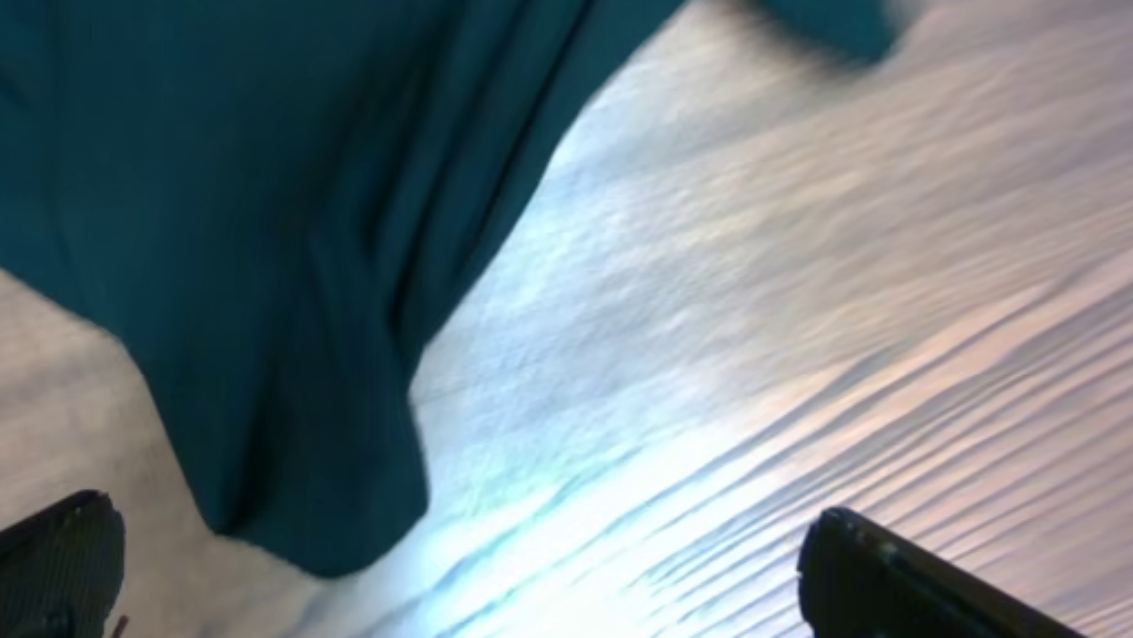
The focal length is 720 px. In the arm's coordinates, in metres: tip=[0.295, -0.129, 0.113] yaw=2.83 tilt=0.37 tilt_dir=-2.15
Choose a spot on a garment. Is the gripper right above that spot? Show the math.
Garment: pixel (206, 91)
Spot straight below the gripper: (422, 350)
Offset right in the image ≈ -0.060 m
Offset up in the image ≈ 0.073 m
Image right, in the arm's axes = (cos(yaw), sin(yaw)) = (cos(2.83), sin(2.83)) = (-0.952, 0.307)
Image up, in the arm's axes = (-sin(yaw), cos(yaw)) = (-0.307, -0.952)
Move = offset right · image right + offset up · image up = -0.060 · (-0.952, 0.307) + 0.073 · (-0.307, -0.952) = (0.035, -0.088) m
New position = tip + move = (0.295, -0.129) + (0.035, -0.088) = (0.330, -0.217) m
Distance to move = √(0.035² + (-0.088)²) = 0.095 m
Lined up (within 0.02 m)? 0.095 ≥ 0.02, so no
